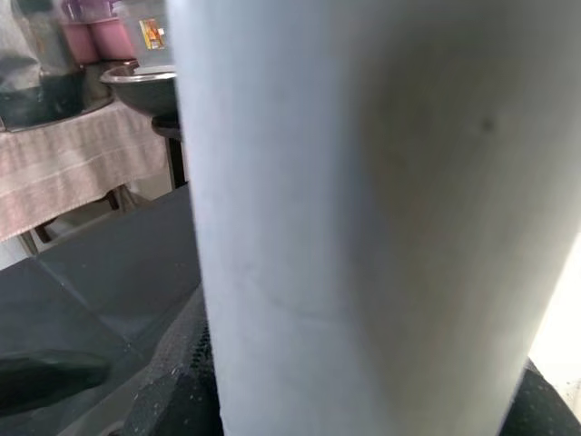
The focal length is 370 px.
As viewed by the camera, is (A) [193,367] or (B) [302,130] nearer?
(B) [302,130]

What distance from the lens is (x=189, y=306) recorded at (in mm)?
77

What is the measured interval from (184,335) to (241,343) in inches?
0.56

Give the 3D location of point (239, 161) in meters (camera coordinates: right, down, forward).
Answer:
(-0.007, -0.007, 0.050)

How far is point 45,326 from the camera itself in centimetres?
27.4

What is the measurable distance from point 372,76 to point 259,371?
0.047 metres

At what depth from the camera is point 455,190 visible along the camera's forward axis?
45mm

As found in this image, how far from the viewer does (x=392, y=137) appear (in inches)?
1.70

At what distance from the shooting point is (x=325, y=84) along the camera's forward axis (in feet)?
0.139

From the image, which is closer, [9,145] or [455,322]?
[455,322]

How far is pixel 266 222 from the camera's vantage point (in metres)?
0.050

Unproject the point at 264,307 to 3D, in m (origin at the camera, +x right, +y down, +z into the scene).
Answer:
(-0.004, 0.014, 0.055)

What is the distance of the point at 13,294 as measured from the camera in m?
0.307

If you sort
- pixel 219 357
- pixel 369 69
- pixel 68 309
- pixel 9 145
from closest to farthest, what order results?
pixel 369 69, pixel 219 357, pixel 68 309, pixel 9 145

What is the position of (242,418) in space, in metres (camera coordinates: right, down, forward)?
(-0.008, 0.035, 0.063)

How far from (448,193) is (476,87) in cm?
1.2

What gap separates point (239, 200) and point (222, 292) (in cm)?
1.7

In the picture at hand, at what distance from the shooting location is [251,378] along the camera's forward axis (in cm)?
6.1

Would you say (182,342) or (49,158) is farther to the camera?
(49,158)

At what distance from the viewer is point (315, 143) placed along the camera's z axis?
0.045m

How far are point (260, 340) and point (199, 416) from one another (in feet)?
0.059

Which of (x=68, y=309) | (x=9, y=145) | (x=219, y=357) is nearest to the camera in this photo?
(x=219, y=357)
